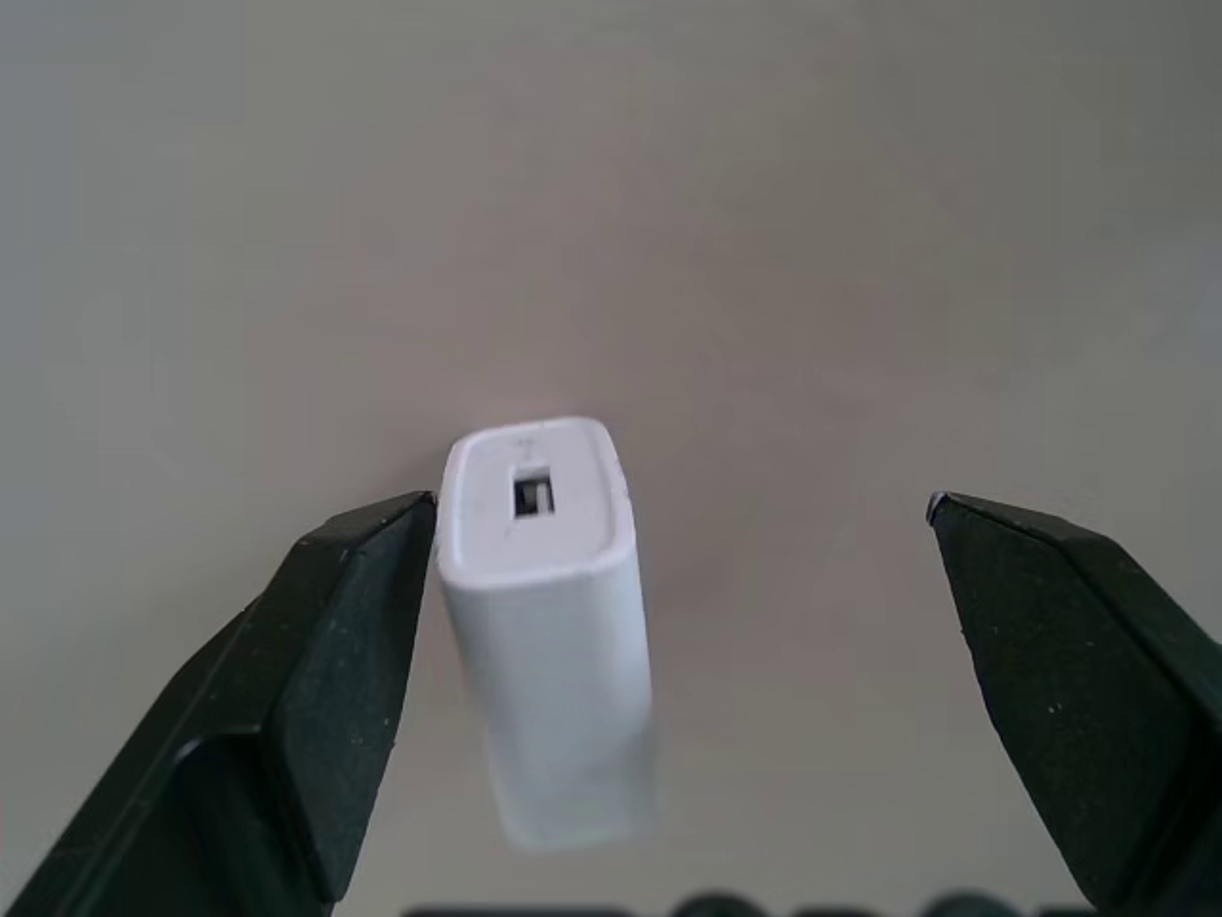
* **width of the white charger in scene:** 2.2 cm.
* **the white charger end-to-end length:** 6.1 cm.
